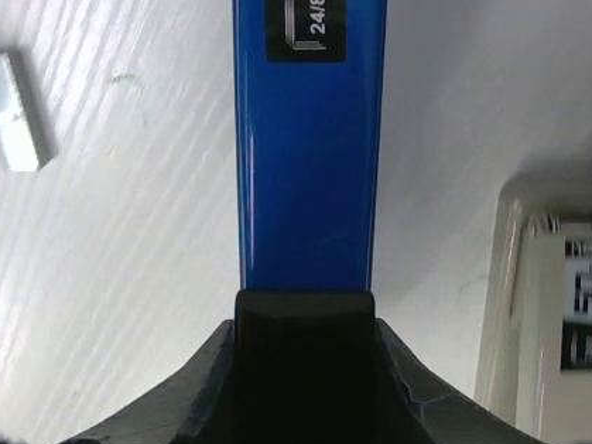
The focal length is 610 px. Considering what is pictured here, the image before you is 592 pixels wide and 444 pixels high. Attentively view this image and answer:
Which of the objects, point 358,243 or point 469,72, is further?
point 469,72

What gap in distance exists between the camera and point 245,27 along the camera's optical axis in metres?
0.101

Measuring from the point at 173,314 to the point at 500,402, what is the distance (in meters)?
0.128

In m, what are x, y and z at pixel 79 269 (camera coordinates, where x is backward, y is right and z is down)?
(-0.226, -0.079, 0.018)

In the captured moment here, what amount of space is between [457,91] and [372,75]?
0.092 meters

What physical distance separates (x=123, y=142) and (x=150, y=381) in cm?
10.2

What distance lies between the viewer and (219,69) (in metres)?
0.189

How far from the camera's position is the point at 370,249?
0.360ft

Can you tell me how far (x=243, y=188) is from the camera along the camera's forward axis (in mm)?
107

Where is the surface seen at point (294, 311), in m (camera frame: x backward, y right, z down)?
(-0.107, 0.000, 0.016)

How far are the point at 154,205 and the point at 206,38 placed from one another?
6.0 centimetres

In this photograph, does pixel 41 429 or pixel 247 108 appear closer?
pixel 247 108

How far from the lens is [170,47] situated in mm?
188

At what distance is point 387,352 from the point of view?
11.5cm

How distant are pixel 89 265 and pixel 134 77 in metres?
0.073

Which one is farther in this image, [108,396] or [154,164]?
[108,396]

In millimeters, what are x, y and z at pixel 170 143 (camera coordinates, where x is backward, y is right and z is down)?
(-201, -41, -25)

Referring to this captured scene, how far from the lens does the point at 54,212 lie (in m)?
0.216

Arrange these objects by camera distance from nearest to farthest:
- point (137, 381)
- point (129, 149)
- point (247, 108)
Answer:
point (247, 108), point (129, 149), point (137, 381)

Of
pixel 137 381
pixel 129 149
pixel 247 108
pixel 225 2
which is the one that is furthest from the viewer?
pixel 137 381

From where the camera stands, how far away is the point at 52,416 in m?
0.261

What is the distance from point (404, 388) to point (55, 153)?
0.505ft

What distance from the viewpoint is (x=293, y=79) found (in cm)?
10.2
